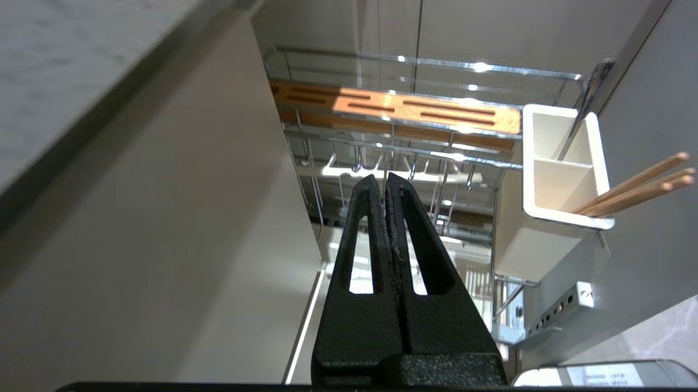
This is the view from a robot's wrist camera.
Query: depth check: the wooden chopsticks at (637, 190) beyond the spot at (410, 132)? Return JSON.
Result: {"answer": false}
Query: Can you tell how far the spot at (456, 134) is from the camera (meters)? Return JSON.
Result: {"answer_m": 0.467}
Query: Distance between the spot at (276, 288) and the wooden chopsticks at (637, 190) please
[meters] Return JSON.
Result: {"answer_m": 0.350}
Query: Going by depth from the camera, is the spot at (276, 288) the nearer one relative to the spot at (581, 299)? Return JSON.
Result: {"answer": true}
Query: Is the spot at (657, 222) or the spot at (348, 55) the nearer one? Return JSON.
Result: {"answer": "spot at (657, 222)"}
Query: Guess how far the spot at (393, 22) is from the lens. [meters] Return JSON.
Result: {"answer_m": 0.586}
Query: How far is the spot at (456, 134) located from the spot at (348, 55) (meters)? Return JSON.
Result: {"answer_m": 0.238}
